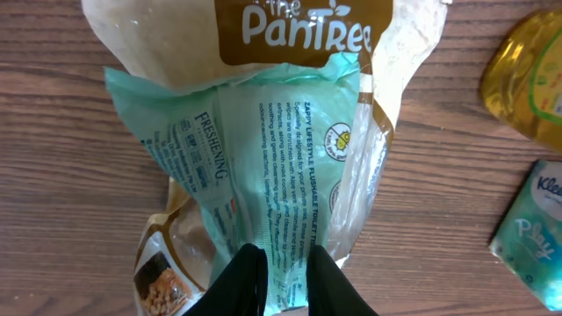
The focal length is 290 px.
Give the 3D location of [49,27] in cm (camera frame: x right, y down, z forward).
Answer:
(-10.8, -6.1, 13.1)

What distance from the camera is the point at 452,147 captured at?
0.171 m

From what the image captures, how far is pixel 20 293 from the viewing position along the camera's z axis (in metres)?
0.203

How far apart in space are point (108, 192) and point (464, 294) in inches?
10.81

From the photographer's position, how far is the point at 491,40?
14.5 centimetres

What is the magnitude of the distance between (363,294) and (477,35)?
190 millimetres

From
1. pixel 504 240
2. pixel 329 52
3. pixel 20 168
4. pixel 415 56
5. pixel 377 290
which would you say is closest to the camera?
pixel 329 52

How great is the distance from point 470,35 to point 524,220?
12.3 centimetres

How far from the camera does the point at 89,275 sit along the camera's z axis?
0.651ft

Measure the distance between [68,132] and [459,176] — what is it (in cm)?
23.2

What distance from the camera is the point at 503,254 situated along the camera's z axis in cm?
19.3

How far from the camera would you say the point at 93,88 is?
0.144 m

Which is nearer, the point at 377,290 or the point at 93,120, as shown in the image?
the point at 93,120

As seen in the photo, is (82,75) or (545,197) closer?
(82,75)

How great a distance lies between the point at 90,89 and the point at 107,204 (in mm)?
71

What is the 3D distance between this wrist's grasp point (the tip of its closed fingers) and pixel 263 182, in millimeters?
26

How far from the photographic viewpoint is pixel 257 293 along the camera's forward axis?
83mm

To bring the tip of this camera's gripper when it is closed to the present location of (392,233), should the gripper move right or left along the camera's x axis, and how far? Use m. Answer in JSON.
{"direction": "right", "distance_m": 0.078}

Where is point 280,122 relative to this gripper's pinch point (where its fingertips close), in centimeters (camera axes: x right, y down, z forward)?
(0.1, -4.6, 0.1)

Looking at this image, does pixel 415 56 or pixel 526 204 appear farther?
pixel 526 204

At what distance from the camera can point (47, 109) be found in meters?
0.147

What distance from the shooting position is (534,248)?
0.171 metres

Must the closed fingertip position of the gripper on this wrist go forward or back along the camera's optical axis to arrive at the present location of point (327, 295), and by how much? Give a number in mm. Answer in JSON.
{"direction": "back", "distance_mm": 32}

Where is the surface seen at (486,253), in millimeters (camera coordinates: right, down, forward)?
(152, 71, 211)

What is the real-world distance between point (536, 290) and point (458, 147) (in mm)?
98

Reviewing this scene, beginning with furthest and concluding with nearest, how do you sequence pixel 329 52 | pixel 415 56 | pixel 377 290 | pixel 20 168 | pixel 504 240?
pixel 377 290
pixel 504 240
pixel 20 168
pixel 415 56
pixel 329 52

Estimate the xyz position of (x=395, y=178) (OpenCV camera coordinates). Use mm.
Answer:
(71, 12, 178)
